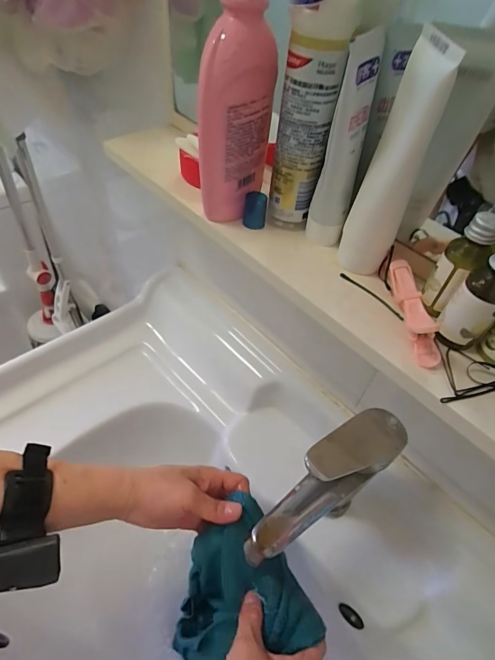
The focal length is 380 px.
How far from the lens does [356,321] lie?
0.898 ft

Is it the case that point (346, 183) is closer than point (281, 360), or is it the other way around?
point (346, 183)

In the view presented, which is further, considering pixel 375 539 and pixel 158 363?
pixel 158 363

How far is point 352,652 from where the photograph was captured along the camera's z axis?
43.5 centimetres

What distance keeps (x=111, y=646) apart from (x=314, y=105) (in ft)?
1.875

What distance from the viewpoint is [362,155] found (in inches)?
11.31

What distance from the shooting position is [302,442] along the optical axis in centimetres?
51.9

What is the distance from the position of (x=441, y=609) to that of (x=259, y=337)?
0.368 metres

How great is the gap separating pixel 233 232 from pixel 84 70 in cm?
30.5

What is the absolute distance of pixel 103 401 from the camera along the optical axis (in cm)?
55.2

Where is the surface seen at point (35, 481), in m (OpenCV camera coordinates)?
(-0.176, 0.126, 0.319)

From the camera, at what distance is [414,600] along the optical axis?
0.408m

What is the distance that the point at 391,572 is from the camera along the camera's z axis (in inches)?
16.73

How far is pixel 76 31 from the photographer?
1.286 feet

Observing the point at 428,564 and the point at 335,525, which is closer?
the point at 428,564

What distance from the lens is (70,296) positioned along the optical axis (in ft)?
3.407

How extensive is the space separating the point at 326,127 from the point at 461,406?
0.211m

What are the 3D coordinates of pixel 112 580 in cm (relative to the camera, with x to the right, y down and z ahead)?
(-16.8, 31.2, 47.7)

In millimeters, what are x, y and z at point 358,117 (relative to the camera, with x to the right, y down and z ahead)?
(74, -141, 254)

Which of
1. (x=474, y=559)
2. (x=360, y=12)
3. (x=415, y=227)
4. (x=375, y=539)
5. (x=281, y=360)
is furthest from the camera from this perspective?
(x=281, y=360)

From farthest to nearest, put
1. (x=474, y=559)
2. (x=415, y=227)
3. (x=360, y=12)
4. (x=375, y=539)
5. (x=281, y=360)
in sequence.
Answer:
(x=281, y=360) → (x=375, y=539) → (x=474, y=559) → (x=415, y=227) → (x=360, y=12)

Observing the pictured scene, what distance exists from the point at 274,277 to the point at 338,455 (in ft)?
0.472

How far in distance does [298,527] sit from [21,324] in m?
1.399
